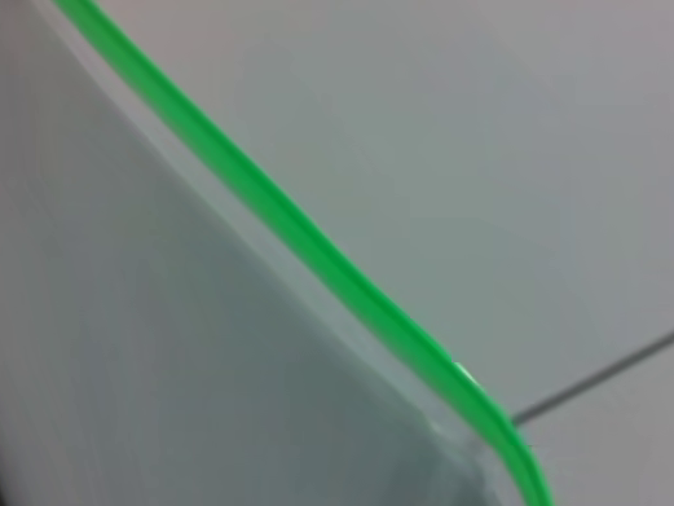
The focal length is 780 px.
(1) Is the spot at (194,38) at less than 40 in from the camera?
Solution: Yes
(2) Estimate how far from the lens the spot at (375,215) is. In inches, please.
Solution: Around 16.7 in
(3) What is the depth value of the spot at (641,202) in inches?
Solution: Around 16.2 in
